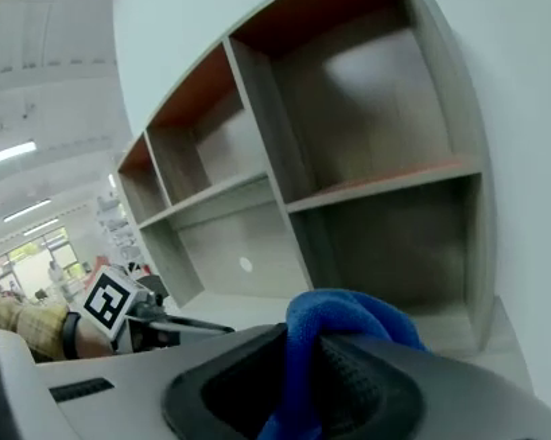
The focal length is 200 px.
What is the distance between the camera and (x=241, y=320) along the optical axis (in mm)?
532

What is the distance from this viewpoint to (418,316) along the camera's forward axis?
307 mm

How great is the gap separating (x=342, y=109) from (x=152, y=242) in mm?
734

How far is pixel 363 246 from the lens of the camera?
380 millimetres

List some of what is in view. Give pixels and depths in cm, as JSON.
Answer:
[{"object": "cloth", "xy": [334, 316], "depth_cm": 9.1}]

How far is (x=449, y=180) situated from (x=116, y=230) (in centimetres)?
491.4

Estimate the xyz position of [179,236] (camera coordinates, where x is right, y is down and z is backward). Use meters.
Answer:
(-0.376, 0.063, -0.776)

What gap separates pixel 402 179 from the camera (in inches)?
7.53

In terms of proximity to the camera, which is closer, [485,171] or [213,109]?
[485,171]

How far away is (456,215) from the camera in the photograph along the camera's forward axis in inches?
10.48

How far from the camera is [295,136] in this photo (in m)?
0.349

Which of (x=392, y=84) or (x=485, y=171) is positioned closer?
(x=485, y=171)

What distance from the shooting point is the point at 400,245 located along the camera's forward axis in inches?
13.27

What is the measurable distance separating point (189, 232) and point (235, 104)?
18.72 inches

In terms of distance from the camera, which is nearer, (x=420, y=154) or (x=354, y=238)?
(x=420, y=154)

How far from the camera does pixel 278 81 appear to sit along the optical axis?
331 millimetres

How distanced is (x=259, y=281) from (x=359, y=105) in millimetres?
526

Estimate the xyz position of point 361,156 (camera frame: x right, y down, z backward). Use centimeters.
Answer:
(14.9, -11.2, -32.7)
